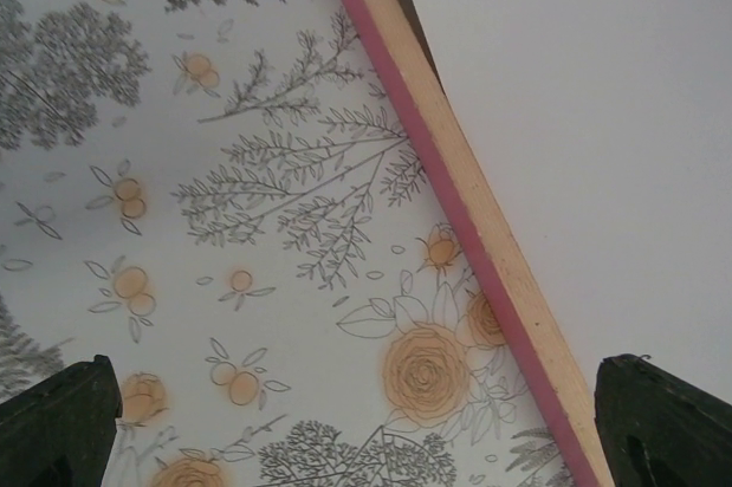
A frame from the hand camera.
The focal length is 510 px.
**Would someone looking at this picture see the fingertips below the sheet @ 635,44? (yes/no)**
yes

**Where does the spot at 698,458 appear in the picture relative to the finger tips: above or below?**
below

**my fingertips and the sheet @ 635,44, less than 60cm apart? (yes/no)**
yes

